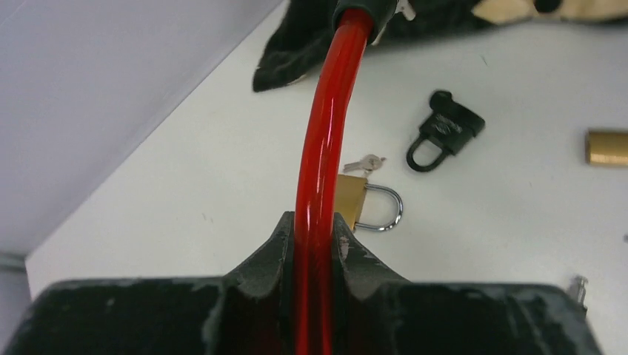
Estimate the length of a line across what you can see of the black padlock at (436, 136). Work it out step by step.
Actual size ≈ 8.8 cm
Edges: (411, 167), (462, 106)
Size in pixels = √((462 - 411)² + (167 - 106)²) = 80 px
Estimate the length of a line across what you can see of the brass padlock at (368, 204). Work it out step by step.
Actual size ≈ 5.4 cm
Edges: (365, 228), (371, 184)
Size in pixels = √((371 - 365)² + (228 - 184)²) = 44 px
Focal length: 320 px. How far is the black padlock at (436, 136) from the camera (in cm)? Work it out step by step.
Distance from the camera = focal length × actual size / size in pixels = 320 × 8.8 / 80 = 35.2 cm
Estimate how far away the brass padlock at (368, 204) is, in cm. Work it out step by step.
Distance from the camera = focal length × actual size / size in pixels = 320 × 5.4 / 44 = 39.3 cm
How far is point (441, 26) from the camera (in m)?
0.401
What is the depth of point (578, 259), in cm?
28.7
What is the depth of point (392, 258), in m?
0.348
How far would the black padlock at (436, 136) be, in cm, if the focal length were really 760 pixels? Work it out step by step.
Distance from the camera = focal length × actual size / size in pixels = 760 × 8.8 / 80 = 83.6 cm
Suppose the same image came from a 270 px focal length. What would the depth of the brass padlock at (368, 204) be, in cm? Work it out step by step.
Distance from the camera = focal length × actual size / size in pixels = 270 × 5.4 / 44 = 33.1 cm
